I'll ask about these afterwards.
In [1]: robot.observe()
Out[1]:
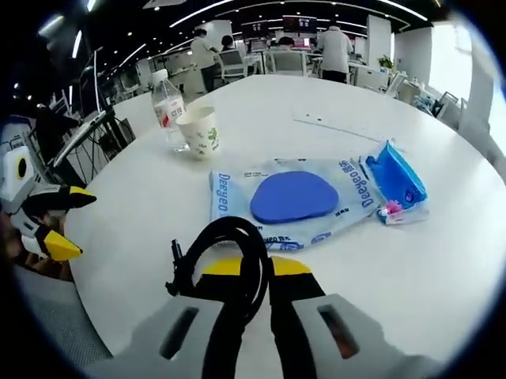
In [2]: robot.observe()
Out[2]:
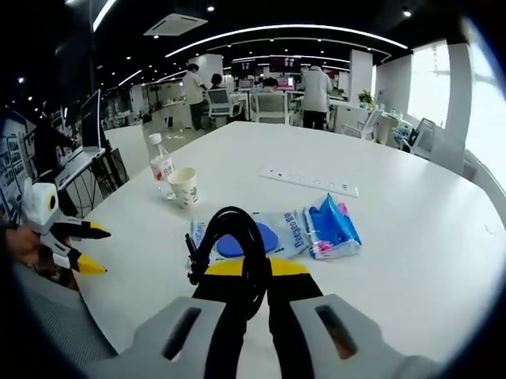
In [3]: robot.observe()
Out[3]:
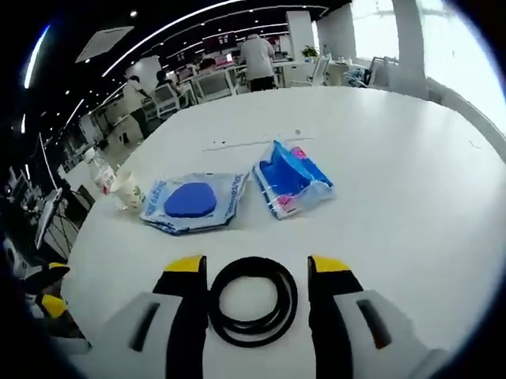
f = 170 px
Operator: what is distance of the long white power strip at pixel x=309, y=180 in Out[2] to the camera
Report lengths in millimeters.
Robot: 462mm or so.
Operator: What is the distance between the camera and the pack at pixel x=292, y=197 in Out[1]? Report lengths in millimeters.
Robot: Close to 198mm.
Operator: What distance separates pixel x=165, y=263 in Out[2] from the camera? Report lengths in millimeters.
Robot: Approximately 252mm.
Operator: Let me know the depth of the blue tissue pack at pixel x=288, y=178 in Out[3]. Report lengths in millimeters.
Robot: Approximately 259mm.
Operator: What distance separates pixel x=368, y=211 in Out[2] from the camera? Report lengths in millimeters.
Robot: The depth is 342mm.
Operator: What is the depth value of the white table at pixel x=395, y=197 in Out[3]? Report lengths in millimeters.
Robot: The depth is 203mm.
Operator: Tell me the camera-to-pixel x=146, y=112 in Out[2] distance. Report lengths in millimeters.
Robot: I'd estimate 4269mm.
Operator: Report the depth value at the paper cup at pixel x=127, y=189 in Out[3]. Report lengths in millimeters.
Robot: Maybe 264mm.
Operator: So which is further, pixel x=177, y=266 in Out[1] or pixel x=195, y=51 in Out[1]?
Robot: Pixel x=195, y=51 in Out[1].
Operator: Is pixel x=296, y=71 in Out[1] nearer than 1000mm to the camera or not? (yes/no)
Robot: No
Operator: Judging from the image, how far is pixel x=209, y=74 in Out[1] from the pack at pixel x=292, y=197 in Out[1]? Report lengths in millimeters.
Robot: About 3604mm, straight-line.
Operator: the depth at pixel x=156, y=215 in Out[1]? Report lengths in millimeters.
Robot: Close to 213mm.
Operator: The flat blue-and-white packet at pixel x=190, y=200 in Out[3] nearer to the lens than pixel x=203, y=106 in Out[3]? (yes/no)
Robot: Yes
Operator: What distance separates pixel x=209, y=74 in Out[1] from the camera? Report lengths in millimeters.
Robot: Somewhere near 2770mm.
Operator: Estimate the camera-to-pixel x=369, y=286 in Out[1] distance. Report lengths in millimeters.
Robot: Roughly 120mm from the viewpoint.
